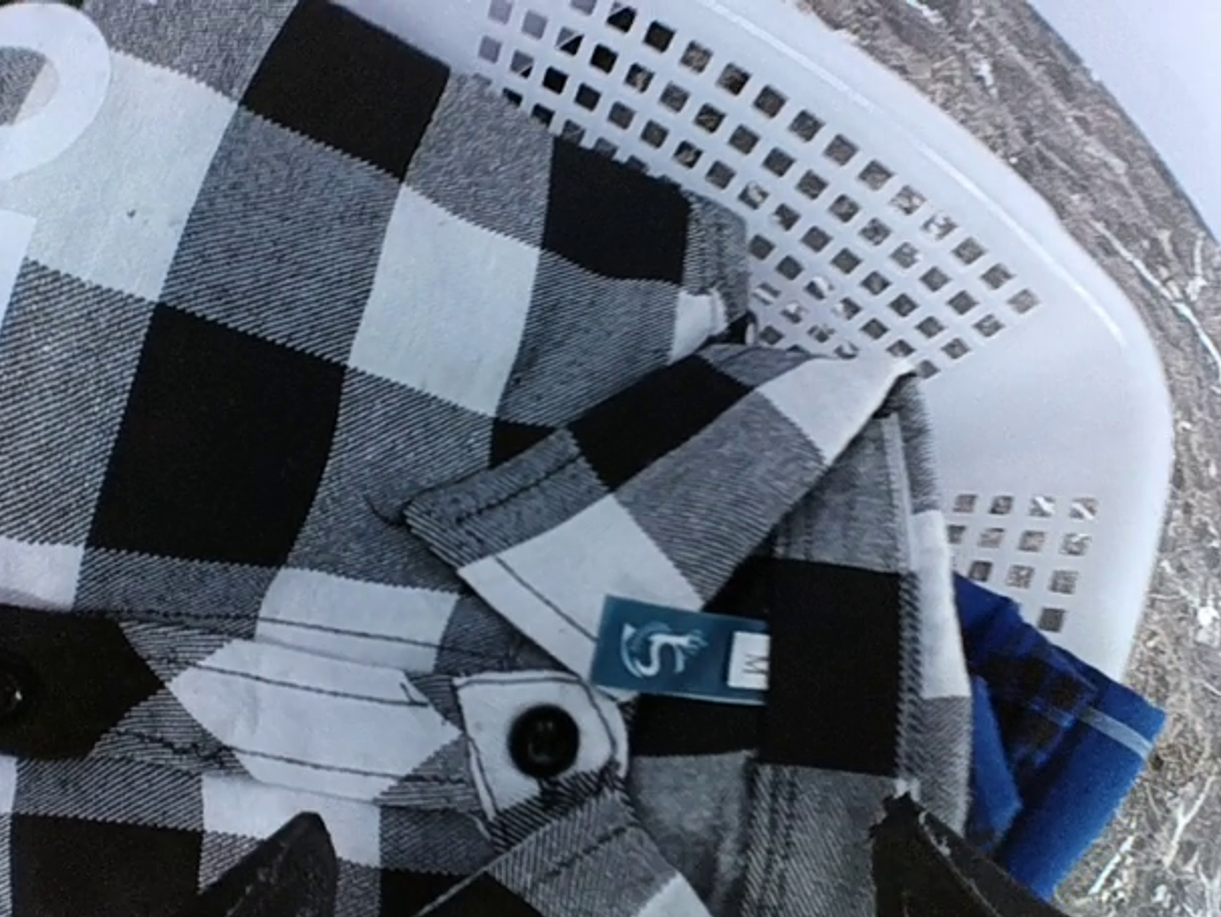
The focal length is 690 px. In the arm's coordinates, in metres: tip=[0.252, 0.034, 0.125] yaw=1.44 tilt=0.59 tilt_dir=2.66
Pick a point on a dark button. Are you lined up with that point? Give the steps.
Dark button: at (543, 734)
Spot straight below the gripper: (589, 823)
Offset right in the picture ≈ -0.007 m
Offset up in the picture ≈ 0.014 m
Picture right, in the arm's axes = (cos(yaw), sin(yaw)) = (cos(1.44), sin(1.44)) = (0.130, 0.991)
Picture up, in the arm's axes = (-sin(yaw), cos(yaw)) = (-0.991, 0.130)
Move = offset right × picture right + offset up × picture up = -0.007 × (0.130, 0.991) + 0.014 × (-0.991, 0.130) = (-0.015, -0.005) m
Goal = tip + move = (0.252, 0.034) + (-0.015, -0.005) = (0.237, 0.029) m
Distance to move = √((-0.015)² + (-0.005)²) = 0.016 m
Lined up (within 0.02 m)? 0.016 < 0.02, so yes
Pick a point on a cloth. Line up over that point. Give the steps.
Cloth: at (347, 391)
Spot straight below the gripper: (589, 823)
Offset right in the picture ≈ -0.040 m
Offset up in the picture ≈ 0.073 m
Picture right, in the arm's axes = (cos(yaw), sin(yaw)) = (cos(1.44), sin(1.44)) = (0.130, 0.991)
Picture up, in the arm's axes = (-sin(yaw), cos(yaw)) = (-0.991, 0.130)
Move = offset right × picture right + offset up × picture up = -0.040 × (0.130, 0.991) + 0.073 × (-0.991, 0.130) = (-0.078, -0.030) m
Goal = tip + move = (0.252, 0.034) + (-0.078, -0.030) = (0.174, 0.004) m
Distance to move = √((-0.078)² + (-0.030)²) = 0.084 m
Already lined up (within 0.02 m)? 0.084 ≥ 0.02, so no
